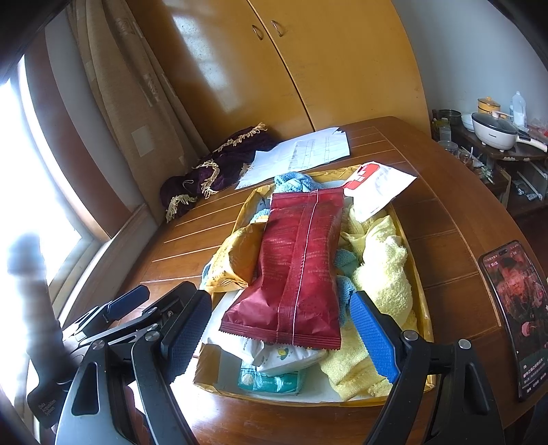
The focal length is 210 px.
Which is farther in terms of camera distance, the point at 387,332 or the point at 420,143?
the point at 420,143

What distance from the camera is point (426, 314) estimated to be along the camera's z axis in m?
0.118

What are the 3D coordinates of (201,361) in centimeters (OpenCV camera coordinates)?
(-6.8, 11.1, 15.3)

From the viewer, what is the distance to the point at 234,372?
0.536 ft

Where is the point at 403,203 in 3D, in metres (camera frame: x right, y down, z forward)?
(0.171, -0.044, 0.252)

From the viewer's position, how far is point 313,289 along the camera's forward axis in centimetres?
13.5

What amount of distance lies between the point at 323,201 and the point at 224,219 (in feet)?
0.842

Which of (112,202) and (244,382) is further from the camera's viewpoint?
(112,202)

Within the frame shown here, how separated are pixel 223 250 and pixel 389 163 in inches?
12.99

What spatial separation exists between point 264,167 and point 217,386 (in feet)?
1.691

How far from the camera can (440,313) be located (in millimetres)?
137

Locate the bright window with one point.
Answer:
[21,164]

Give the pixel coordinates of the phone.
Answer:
(514,308)

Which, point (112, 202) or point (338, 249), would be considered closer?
point (338, 249)

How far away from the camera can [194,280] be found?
0.313m

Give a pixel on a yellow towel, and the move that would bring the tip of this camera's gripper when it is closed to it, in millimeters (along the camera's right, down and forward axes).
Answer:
(380, 274), offset (69, -10, 3)

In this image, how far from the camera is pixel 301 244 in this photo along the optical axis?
17.1 centimetres

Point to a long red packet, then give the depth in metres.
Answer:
(301, 270), 0.150 metres

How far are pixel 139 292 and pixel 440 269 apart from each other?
315 millimetres

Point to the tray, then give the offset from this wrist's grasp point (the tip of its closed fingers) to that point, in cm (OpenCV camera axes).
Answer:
(416, 291), offset (10.6, 0.7, 0.6)

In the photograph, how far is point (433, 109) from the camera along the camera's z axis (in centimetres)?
80.2

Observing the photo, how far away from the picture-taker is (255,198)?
0.327 meters
